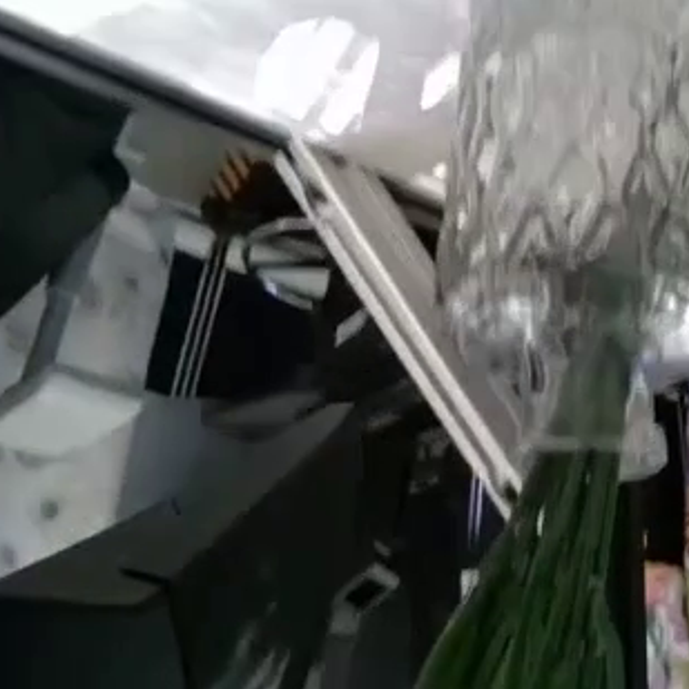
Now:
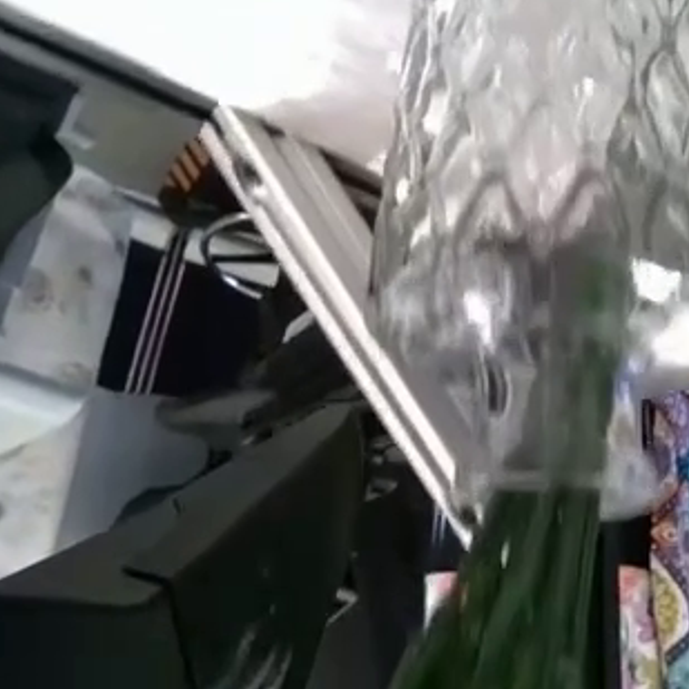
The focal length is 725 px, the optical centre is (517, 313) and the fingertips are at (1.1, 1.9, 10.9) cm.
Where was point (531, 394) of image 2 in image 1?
[565, 378]
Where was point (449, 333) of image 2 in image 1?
[496, 332]
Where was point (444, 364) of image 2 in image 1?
[494, 356]
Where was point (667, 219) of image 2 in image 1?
[670, 240]
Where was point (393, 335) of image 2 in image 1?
[453, 335]
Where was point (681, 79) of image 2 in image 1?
[681, 128]
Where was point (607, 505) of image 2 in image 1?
[626, 466]
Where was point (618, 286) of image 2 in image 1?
[634, 294]
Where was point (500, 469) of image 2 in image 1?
[545, 438]
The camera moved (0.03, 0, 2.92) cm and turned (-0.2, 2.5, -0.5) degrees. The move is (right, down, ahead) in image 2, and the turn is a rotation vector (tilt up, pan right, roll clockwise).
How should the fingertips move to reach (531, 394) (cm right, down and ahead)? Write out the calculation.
Match in image 1: (565, 378)
Lens distortion: small
Without the rotation = (565, 378) rotated by (0.2, -2.5, 0.5) degrees = (533, 376)
Disparity in y = 376 − 394 = -18 px
Pixels from centre = 376 − 313 = 63 px
Depth = (focal length × move down − pixels from centre × move ahead) / disparity = (725 × 0 − 63 × 2.92) / (-18) = (0 − 183.96) / (-18) = -183.96 / (-18) = 10.2 cm
Right of the camera = (x − centre x) × depth / focal length = (531 − 517) × 10.2 / 725 = 0.2 cm
Down from the camera = (y − centre y) × depth / focal length = (394 − 313) × 10.2 / 725 = 1.1 cm
From the fingertips = (right, down, depth) − fingertips = (0.2, 1.1, 10.2) − (1.1, 1.9, 10.9) = (-0.9, -0.8, -0.7) cm
Would closing now pinch that exact spot? yes
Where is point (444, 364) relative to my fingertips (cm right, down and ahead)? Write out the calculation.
Match in image 1: (494, 356)
Lens distortion: small
Without the rotation = (494, 356) rotated by (0.2, -2.5, 0.5) degrees = (462, 353)
Disparity in x = 462 − 444 = 18 px
Pixels from centre = 462 − 517 = -55 px
Depth = (focal length × move right − pixels from centre × move ahead) / disparity = (725 × 0.03 − (-55) × 2.92) / 18 = (21.75 − (-160.6)) / 18 = 182.35 / 18 = 10.1 cm
Right of the camera = (x − centre x) × depth / focal length = (444 − 517) × 10.1 / 725 = -1.0 cm
Down from the camera = (y − centre y) × depth / focal length = (364 − 313) × 10.1 / 725 = 0.7 cm
From the fingertips = (right, down, depth) − fingertips = (-1.0, 0.7, 10.1) − (1.1, 1.9, 10.9) = (-2.1, -1.2, -0.8) cm
Would closing now pinch that exact spot? maybe
